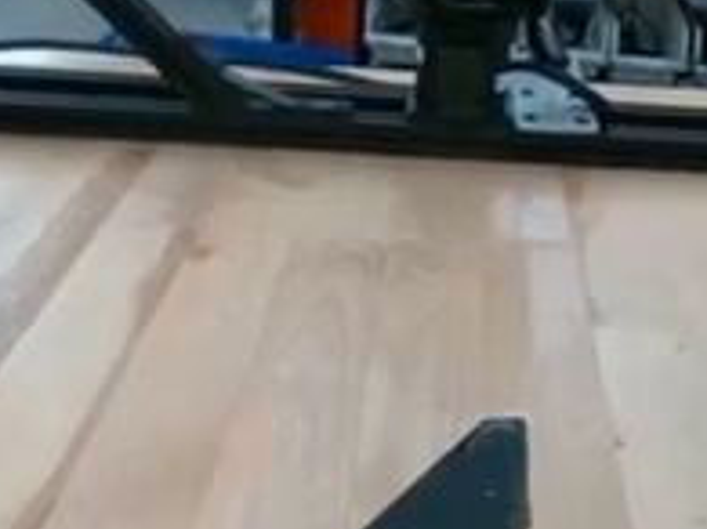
Along the camera's viewing axis, pixel (30, 512) is 16.2 inches out.
The vector from pixel (45, 313) to pixel (30, 512) has a length of 5.8 inches.
From the lens, pixel (625, 150) is about 29.3 inches away.
In terms of distance to the camera, between pixel (45, 313) and pixel (106, 414) the larger belongs to pixel (45, 313).
From where the picture was taken, pixel (560, 472) is about 17.1 inches away.
